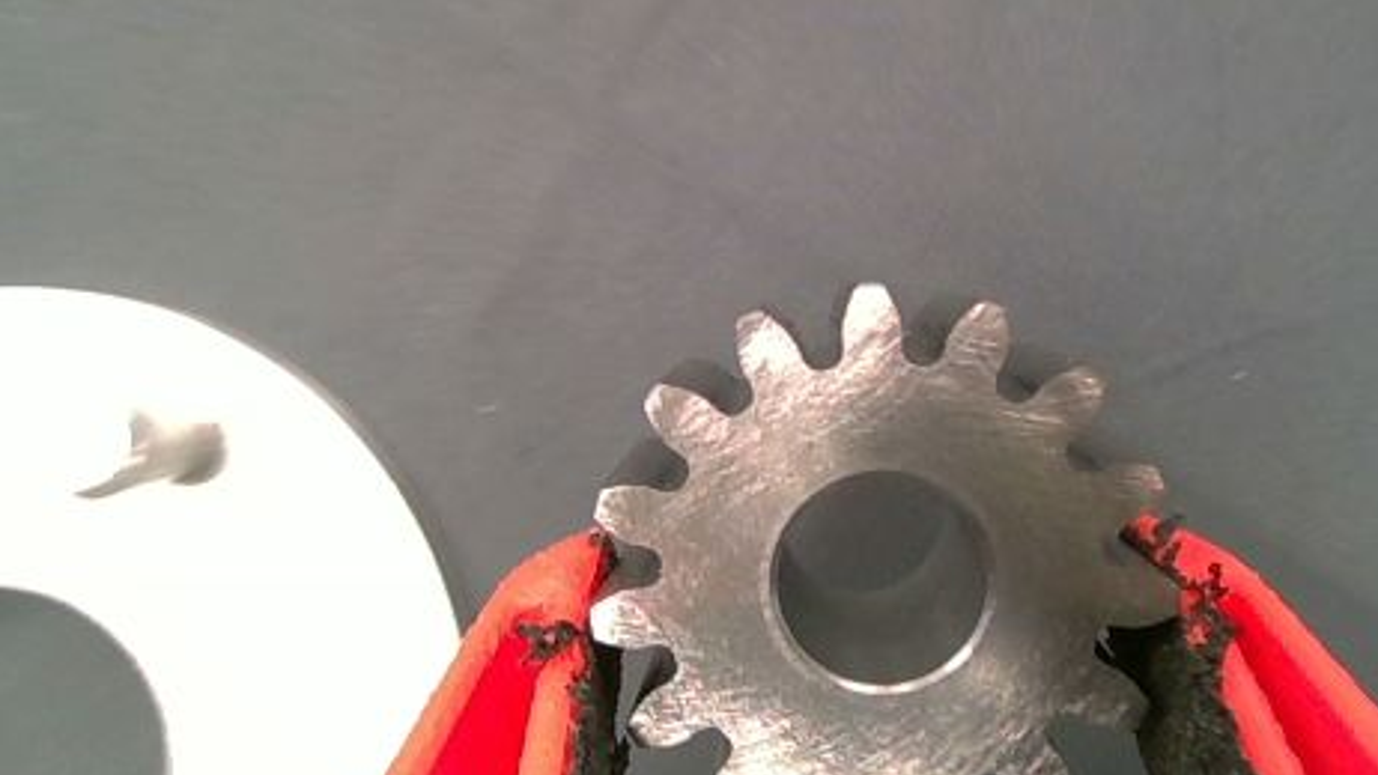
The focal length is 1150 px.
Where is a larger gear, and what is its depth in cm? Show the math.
Position in the image: (866, 743)
Edge pixels: (632, 724), (1069, 455)
Span in pixels = sqrt((1069 - 632)^2 + (724 - 455)^2) = 513 px
Actual span ≈ 3.6 cm
Depth = focal length * actual span / span in pixels = 1150 * 3.6 / 513 = 8.1 cm
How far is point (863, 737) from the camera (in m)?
0.080
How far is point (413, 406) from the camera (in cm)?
18.0
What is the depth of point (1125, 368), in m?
0.181
